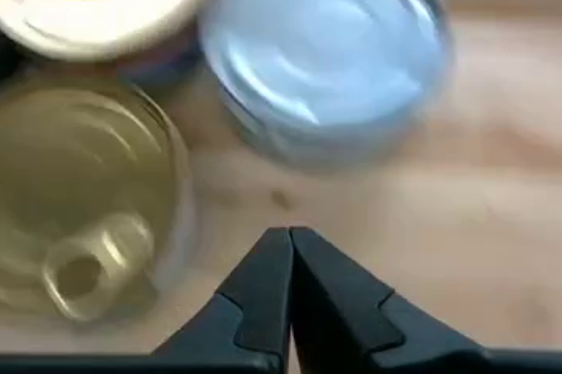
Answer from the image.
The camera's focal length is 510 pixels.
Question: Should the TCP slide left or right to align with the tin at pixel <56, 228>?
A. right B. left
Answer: B.

